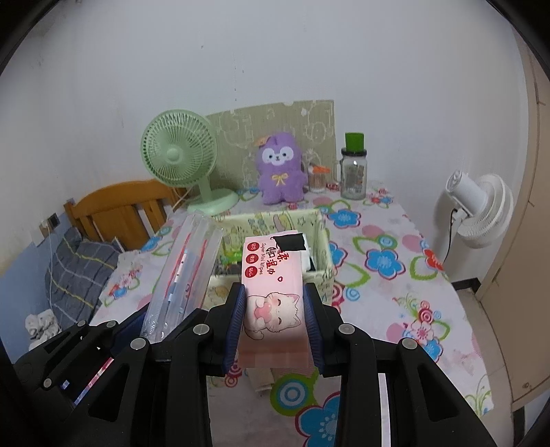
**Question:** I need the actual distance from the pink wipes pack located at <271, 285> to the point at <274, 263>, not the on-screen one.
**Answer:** 0.016 metres

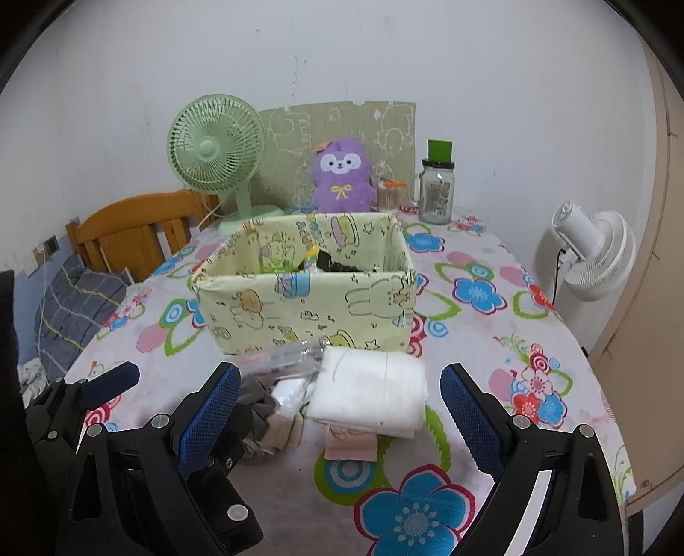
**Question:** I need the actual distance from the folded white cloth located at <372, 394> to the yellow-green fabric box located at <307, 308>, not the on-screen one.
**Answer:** 0.085 metres

